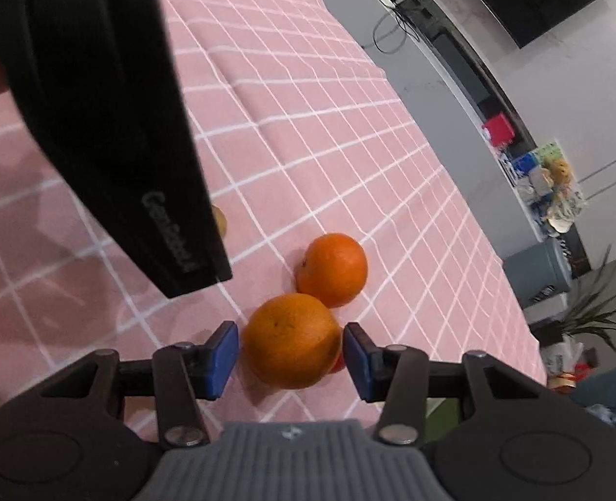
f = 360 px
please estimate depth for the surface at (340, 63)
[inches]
The depth is 16.6 inches.
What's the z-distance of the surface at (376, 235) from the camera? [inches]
I'd estimate 11.9 inches.
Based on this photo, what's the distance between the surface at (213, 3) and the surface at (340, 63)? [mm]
That's roughly 185 millimeters.
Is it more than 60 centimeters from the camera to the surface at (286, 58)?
no
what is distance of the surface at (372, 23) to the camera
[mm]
1416 millimeters.
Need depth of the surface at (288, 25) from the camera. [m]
Its depth is about 0.375 meters.
